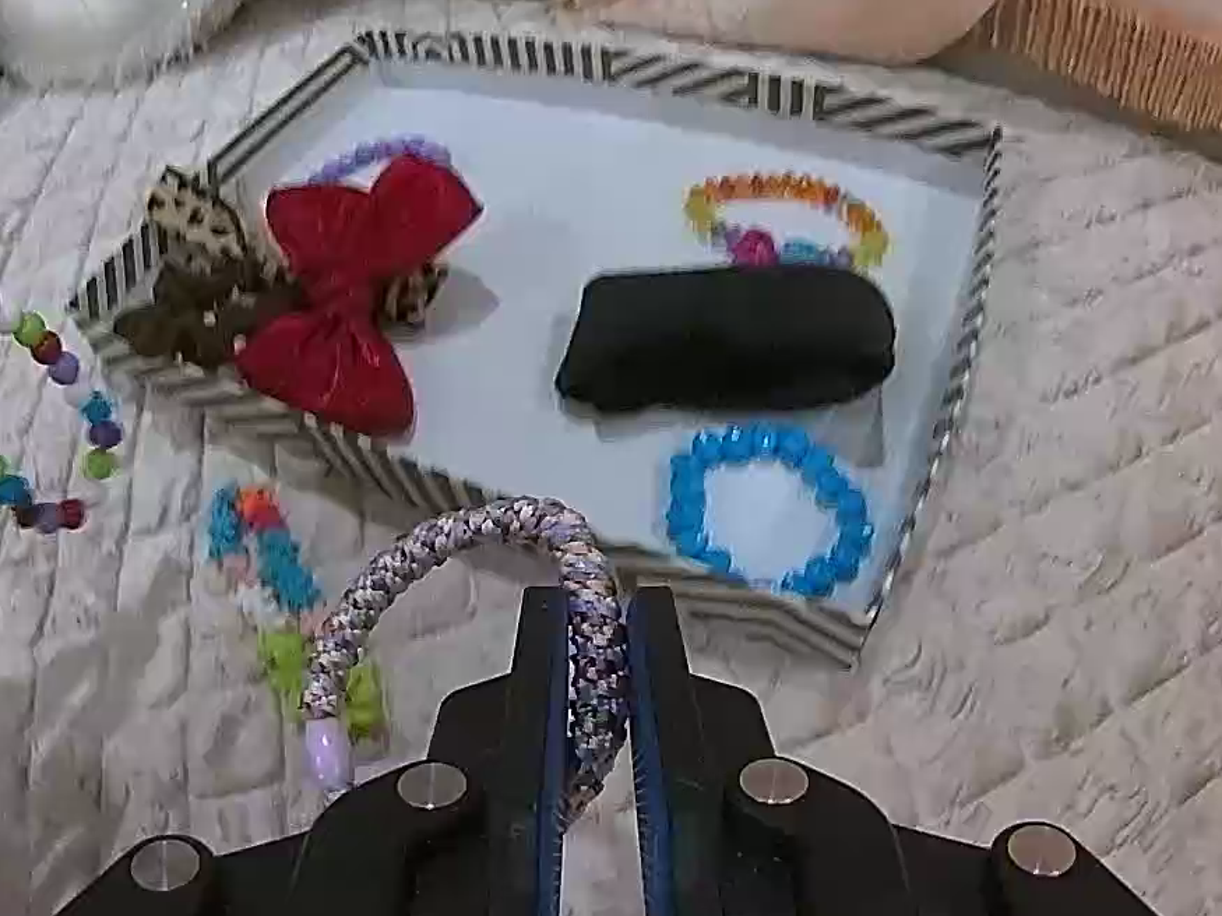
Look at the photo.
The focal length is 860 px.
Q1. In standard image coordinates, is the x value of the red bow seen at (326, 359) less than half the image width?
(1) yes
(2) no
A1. (1) yes

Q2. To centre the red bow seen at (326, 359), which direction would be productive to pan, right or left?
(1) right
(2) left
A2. (2) left

